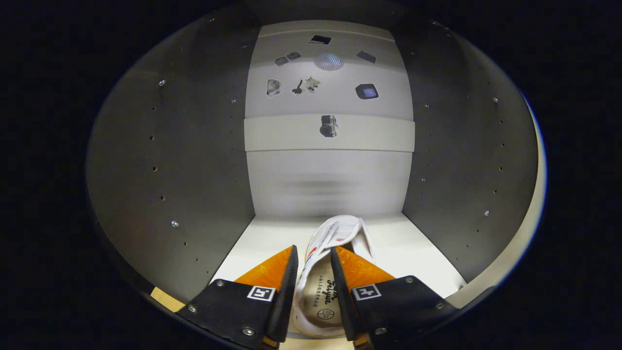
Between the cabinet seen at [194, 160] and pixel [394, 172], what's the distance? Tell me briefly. Just about 354mm.
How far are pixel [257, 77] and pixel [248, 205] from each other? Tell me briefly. ~321mm
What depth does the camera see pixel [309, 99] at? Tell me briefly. About 274mm.
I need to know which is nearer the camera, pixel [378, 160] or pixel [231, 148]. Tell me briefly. Pixel [231, 148], I think.
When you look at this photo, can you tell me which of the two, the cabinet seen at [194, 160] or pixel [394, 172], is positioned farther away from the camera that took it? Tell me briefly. Farther: pixel [394, 172]
